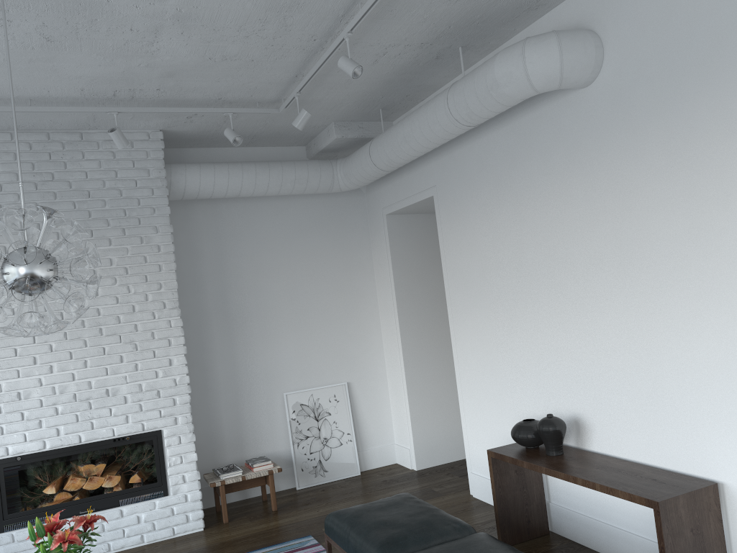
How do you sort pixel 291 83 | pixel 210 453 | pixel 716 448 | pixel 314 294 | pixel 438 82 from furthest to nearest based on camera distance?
pixel 314 294, pixel 210 453, pixel 438 82, pixel 291 83, pixel 716 448

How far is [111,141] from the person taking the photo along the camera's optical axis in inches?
197

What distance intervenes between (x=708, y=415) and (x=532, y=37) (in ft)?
7.04

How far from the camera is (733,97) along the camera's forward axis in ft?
9.12

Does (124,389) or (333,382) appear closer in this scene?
(124,389)

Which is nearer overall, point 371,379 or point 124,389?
point 124,389

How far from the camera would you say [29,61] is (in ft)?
11.8

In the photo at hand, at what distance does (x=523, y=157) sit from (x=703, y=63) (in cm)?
135

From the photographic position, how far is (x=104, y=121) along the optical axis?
4.79m

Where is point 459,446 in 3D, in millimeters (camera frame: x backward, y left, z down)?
(-6227, -888, 1654)

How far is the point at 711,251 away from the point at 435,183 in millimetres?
2540

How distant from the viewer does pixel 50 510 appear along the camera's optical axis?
465cm

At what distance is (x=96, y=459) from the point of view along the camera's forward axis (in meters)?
4.80

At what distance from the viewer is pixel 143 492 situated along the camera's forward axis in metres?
4.90

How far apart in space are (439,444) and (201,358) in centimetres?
239

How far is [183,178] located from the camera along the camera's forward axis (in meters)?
5.31

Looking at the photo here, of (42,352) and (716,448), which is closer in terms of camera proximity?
(716,448)

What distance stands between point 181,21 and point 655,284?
110 inches

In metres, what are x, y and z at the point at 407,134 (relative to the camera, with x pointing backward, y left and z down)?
(-4.62, -0.28, -1.03)

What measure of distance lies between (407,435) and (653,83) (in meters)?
4.02

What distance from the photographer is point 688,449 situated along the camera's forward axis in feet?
10.4

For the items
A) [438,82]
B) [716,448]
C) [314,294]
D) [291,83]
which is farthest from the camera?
[314,294]

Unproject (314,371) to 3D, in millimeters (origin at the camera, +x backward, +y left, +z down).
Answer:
(-6121, 521, 915)
